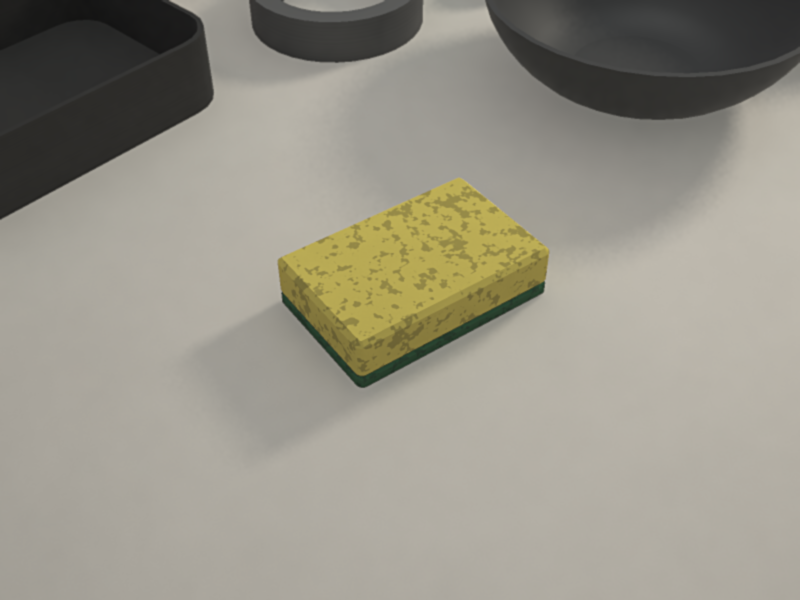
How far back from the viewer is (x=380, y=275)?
0.383m

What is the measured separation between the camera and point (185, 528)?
331mm

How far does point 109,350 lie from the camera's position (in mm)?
389

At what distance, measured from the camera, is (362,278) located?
38.1 cm

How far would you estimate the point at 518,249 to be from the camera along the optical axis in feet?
1.289

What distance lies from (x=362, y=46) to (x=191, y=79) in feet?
0.318

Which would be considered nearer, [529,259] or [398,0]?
[529,259]

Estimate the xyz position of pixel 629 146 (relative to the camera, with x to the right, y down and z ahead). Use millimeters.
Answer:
(110, -74, 483)

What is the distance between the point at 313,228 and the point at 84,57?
191 mm

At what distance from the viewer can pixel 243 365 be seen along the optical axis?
0.383 meters

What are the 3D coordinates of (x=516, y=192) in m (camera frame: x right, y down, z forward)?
(0.053, -0.049, 0.458)

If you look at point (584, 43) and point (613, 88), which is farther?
point (584, 43)

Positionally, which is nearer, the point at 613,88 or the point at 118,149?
the point at 613,88

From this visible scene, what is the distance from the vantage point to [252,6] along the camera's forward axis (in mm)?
547

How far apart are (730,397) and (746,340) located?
32mm

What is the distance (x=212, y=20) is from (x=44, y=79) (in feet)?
0.337

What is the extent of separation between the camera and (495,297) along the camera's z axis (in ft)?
1.278
